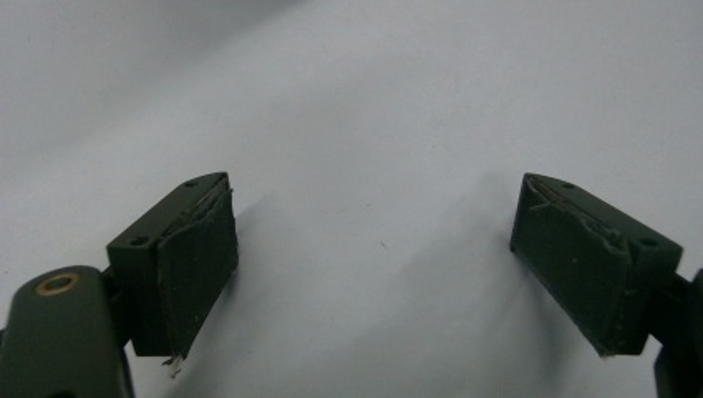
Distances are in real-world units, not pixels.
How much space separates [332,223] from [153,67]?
3.64 inches

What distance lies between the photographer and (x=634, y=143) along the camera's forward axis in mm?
122

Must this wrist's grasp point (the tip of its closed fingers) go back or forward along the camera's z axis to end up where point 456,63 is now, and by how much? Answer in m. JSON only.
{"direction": "forward", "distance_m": 0.025}

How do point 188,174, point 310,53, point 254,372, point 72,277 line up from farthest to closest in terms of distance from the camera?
1. point 310,53
2. point 188,174
3. point 254,372
4. point 72,277

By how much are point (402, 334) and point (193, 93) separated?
0.351 ft

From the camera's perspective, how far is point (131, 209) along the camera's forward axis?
10.9 cm

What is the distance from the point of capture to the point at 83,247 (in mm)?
103

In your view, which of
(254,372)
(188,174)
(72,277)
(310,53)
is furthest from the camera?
(310,53)

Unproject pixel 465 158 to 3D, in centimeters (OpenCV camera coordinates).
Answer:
(3.7, -1.3, 11.8)

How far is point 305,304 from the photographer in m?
0.098

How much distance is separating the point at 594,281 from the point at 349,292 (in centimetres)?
5.7

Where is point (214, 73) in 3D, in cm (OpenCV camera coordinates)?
(-5.1, -4.6, 13.2)

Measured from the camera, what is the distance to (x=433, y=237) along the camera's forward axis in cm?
10.6

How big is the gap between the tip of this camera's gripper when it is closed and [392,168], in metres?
0.013

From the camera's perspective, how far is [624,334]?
66mm

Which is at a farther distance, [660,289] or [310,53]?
[310,53]

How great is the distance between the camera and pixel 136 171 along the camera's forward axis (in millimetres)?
115

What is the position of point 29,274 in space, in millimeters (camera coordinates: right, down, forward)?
(-90, 21, 100)

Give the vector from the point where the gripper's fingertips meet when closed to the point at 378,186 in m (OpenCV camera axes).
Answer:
(-0.001, -0.006, 0.002)

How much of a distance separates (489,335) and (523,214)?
33mm

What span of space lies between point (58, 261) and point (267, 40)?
10.2 cm

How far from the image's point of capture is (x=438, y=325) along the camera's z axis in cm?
9.6

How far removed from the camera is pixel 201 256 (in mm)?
73

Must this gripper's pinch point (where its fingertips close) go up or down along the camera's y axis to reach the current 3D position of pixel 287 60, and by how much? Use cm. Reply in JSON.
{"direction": "up", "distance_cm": 5.4}

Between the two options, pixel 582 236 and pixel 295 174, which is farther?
pixel 295 174

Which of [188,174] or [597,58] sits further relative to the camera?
[597,58]

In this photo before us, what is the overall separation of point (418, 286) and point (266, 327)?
0.043 metres
